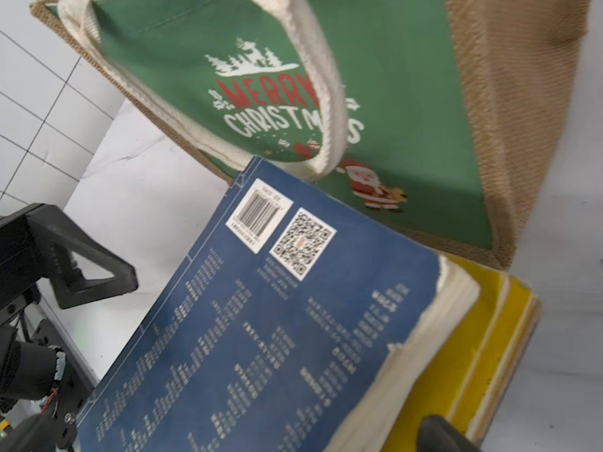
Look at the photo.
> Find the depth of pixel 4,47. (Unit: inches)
The camera is 21.2 in from pixel 4,47.
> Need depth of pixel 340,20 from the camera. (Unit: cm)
Pixel 340,20 sits about 15.0 cm away.
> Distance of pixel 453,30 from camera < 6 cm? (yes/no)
No
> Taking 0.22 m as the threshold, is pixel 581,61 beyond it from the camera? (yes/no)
Yes
